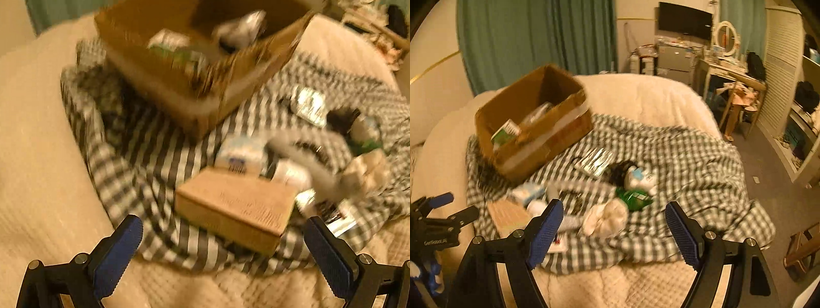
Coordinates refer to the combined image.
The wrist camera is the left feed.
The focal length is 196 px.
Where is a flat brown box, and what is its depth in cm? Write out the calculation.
Pixel: (235, 206)
Edge pixels: (177, 188), (287, 223)
Size in the image = sqrt((287 - 177)^2 + (223 - 188)^2) = 115 px
Actual size ≈ 10.0 cm
Distance = focal length * actual size / size in the image = 196 * 10.0 / 115 = 17.0 cm
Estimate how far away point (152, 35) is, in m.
0.29
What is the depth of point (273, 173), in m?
0.21
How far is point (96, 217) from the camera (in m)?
0.14
